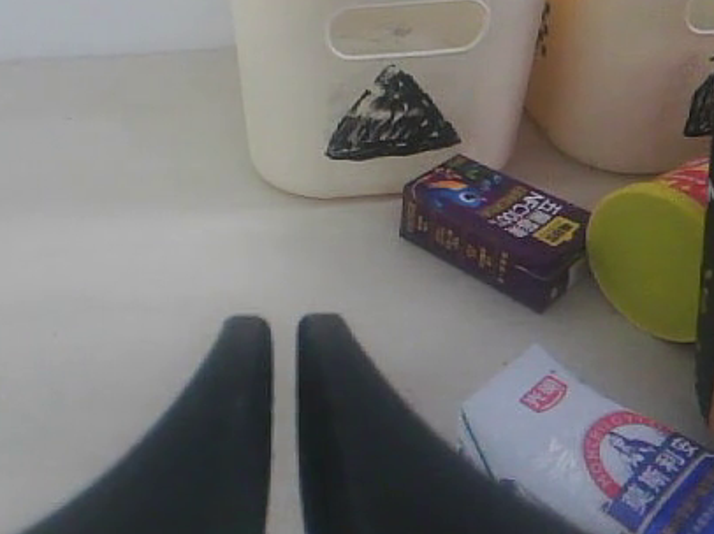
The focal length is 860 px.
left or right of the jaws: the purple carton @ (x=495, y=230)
Right, that's it.
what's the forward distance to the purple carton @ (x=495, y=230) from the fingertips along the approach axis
Looks like 0.266 m.
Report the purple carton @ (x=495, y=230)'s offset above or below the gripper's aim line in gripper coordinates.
Shift 0.092 m down.
